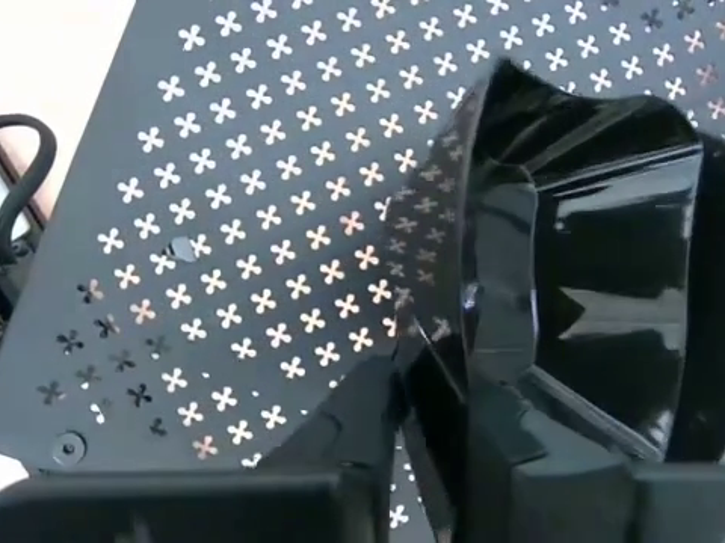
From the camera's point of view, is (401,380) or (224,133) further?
(224,133)

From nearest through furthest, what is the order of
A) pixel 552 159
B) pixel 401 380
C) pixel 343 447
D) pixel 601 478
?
pixel 601 478 < pixel 343 447 < pixel 401 380 < pixel 552 159

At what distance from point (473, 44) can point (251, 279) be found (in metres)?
0.108

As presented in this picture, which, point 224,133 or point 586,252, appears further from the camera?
point 224,133

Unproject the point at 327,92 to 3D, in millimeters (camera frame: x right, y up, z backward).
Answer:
(-12, 59, -161)

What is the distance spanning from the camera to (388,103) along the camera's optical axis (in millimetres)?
162

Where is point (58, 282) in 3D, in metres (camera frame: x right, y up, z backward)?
(-0.098, -0.004, -0.155)

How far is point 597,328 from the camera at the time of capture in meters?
0.128

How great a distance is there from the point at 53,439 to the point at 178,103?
117 millimetres

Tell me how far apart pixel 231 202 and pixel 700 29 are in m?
0.171

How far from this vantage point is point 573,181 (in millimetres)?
126

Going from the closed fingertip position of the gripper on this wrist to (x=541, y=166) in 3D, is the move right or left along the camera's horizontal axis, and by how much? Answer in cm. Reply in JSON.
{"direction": "right", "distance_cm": 3.7}

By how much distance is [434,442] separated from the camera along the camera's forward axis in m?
0.089

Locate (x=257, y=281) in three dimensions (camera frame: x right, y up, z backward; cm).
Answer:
(-3.4, -0.3, -16.0)

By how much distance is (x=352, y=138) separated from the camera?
0.162m

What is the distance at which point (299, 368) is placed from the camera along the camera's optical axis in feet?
0.531

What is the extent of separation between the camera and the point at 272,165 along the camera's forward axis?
160 mm

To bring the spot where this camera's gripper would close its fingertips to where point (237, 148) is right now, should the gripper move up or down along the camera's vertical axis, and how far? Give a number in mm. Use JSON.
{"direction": "up", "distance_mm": 60}

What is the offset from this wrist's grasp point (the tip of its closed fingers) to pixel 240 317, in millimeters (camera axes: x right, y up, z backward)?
(-49, 5, -51)

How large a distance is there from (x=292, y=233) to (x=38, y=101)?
22.8 cm

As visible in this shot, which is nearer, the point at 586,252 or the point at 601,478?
the point at 601,478

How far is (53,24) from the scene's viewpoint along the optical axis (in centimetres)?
28.6

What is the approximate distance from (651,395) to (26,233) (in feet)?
0.969

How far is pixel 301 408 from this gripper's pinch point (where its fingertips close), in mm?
65

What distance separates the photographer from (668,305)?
0.127 m

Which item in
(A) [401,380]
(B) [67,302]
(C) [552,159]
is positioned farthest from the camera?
(B) [67,302]

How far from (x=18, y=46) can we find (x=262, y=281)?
25.0 cm
